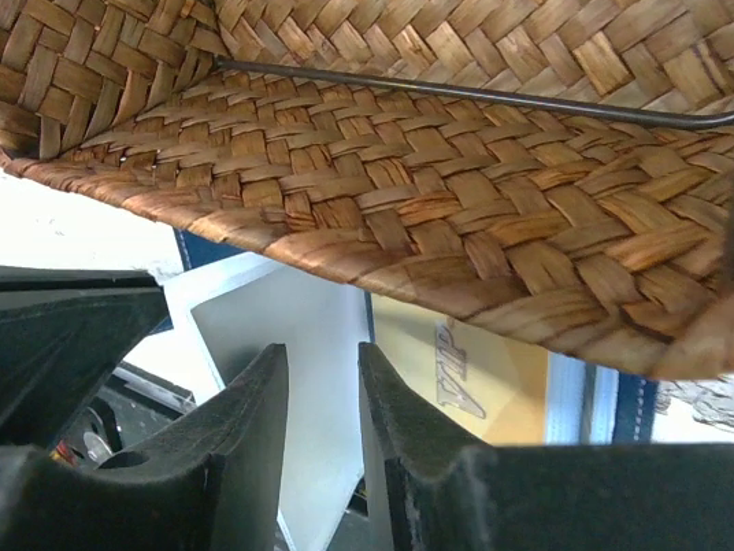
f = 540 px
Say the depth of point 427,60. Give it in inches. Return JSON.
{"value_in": 5.5}

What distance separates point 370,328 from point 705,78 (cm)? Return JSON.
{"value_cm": 10.8}

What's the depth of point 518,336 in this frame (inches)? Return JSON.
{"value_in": 2.9}

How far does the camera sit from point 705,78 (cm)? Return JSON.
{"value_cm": 11.1}

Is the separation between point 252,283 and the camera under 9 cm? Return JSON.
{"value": false}

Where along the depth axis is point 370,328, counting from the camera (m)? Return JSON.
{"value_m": 0.173}

